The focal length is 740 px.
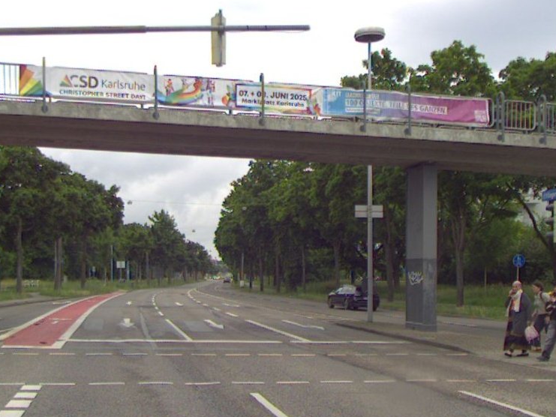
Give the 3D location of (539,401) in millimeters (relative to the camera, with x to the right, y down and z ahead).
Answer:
(3228, 2308, 9294)

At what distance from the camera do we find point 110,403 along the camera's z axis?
26.5 ft

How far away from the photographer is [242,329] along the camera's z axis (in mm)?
20042

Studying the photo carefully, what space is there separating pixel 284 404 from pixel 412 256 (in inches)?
591

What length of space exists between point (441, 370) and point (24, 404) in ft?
22.6

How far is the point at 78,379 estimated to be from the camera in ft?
32.4

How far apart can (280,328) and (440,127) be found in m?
7.04

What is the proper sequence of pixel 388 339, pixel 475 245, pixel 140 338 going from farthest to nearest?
pixel 475 245, pixel 388 339, pixel 140 338

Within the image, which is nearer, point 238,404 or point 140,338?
point 238,404

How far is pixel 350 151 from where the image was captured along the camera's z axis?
22287 mm

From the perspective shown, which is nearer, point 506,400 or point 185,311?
point 506,400

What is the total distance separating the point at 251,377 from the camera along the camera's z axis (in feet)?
34.8

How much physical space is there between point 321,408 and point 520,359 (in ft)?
23.4

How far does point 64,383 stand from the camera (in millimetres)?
9472

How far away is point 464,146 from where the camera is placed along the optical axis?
22.7m

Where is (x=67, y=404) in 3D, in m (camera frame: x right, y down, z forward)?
(-2.39, 2.13, 8.08)

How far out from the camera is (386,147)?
874 inches

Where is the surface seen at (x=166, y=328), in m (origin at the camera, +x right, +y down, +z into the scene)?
(-3.01, 3.10, 19.46)

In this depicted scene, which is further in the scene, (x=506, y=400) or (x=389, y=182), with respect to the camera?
(x=389, y=182)

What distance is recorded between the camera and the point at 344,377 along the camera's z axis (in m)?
10.8

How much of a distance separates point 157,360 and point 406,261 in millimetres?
12598

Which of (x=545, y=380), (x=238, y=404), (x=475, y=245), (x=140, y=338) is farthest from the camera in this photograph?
(x=475, y=245)

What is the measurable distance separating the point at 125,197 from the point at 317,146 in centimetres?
5307
